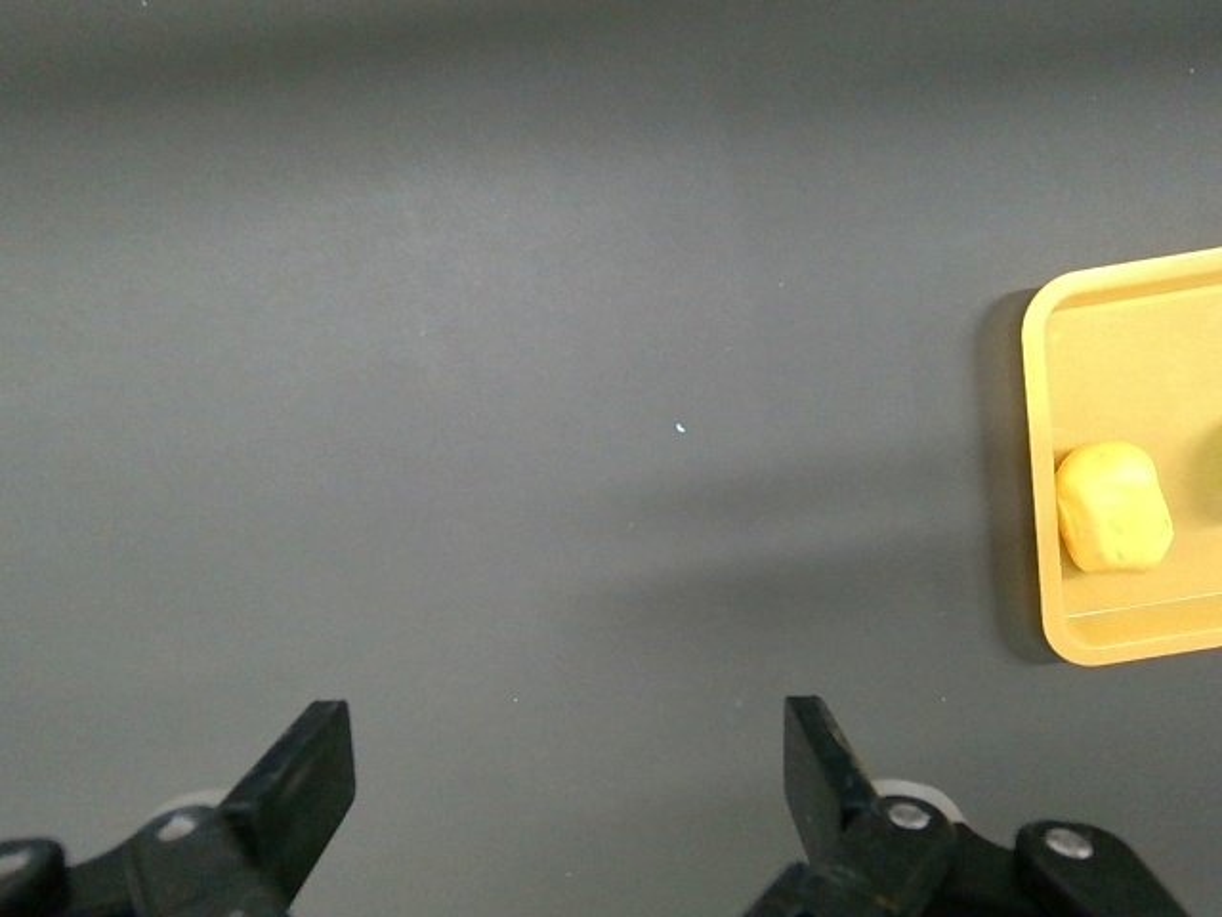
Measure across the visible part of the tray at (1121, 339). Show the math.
True size ≈ 26.4 cm
Opposite edges: (1121, 264), (1121, 660)
Apparent size = 660 - 264 = 396 px
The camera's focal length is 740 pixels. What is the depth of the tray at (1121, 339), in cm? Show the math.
Distance = focal length · true size / apparent size = 740 · 26.4 / 396 = 49.3 cm
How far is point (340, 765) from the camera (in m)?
0.145
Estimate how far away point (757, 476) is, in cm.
50.7
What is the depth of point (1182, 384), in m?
0.498
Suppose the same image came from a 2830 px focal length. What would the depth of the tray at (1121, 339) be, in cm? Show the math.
Distance = focal length · true size / apparent size = 2830 · 26.4 / 396 = 188.7 cm
